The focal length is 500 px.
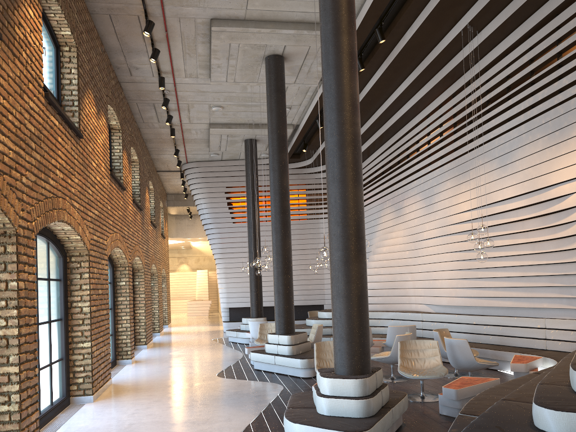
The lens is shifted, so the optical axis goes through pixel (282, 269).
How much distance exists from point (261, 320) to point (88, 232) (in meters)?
7.53

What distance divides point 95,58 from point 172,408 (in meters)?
5.93

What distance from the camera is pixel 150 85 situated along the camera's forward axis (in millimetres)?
10953

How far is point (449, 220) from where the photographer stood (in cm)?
991

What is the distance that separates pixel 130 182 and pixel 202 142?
402 cm

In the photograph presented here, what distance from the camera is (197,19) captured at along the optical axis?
835cm

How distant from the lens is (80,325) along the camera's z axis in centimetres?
737

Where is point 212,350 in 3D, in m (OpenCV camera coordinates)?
(-1.80, 2.11, 12.90)

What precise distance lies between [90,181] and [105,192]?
117 centimetres

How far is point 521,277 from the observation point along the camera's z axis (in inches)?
333

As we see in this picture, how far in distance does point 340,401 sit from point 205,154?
13504 mm

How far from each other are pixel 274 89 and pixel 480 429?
7586 mm

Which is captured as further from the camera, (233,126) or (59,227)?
(233,126)

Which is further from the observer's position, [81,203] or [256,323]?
[256,323]

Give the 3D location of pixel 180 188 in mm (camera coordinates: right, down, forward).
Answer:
(-4546, -3629, 22236)

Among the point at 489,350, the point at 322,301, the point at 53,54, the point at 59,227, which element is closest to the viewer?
the point at 59,227

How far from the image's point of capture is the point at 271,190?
939 centimetres

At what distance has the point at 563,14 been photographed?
6.70 m

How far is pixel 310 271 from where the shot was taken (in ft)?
57.6

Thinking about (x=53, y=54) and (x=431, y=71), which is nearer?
(x=53, y=54)

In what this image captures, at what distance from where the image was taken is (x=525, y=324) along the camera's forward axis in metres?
8.58

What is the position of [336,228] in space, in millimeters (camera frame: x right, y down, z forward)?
(544, -416, 4961)

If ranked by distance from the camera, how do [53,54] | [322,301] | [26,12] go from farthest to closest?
[322,301] → [53,54] → [26,12]
